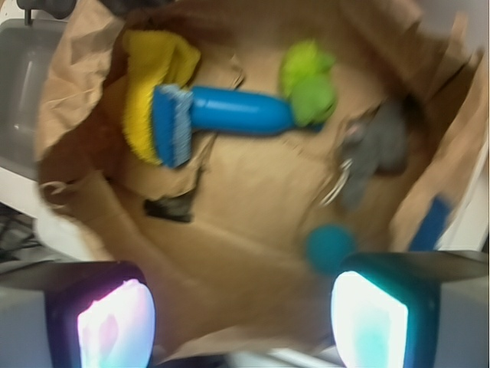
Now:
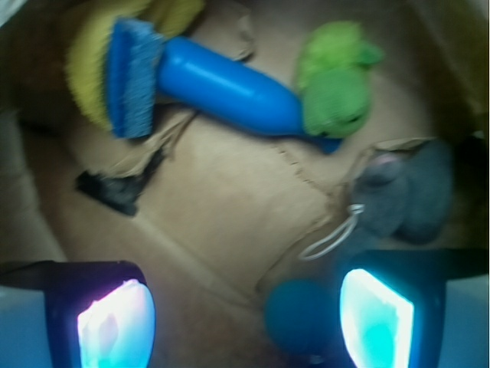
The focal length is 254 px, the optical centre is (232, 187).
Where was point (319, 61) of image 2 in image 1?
[295, 77]
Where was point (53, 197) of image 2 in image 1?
[137, 223]
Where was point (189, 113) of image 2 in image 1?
[212, 135]
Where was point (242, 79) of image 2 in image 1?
[246, 102]
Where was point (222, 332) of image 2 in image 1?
[284, 278]
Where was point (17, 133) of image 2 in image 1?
[106, 186]
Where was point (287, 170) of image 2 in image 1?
[292, 153]
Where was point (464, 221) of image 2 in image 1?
[425, 150]
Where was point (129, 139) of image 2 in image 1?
[176, 167]
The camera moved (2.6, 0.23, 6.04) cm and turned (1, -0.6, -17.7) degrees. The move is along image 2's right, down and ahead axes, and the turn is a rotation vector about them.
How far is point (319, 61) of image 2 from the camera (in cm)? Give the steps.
Same point in image 1: (295, 77)
Lens distortion: small
Without the rotation = (295, 77) rotated by (-1, 0.6, 17.7) degrees = (327, 106)
Parallax in y = 106 - 61 = 45 px
Pixels from centre = 106 - 187 = -81 px
Depth = (focal length * move down - pixels from centre * move ahead) / parallax = (254 * 0.23 - (-81) * 6.04) / 45 = (58.42 - (-489.24)) / 45 = 547.66 / 45 = 12.2 cm
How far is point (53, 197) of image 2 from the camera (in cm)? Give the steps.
Same point in image 1: (137, 223)
Lens distortion: too large to triangulate
Depth: about 14.7 cm
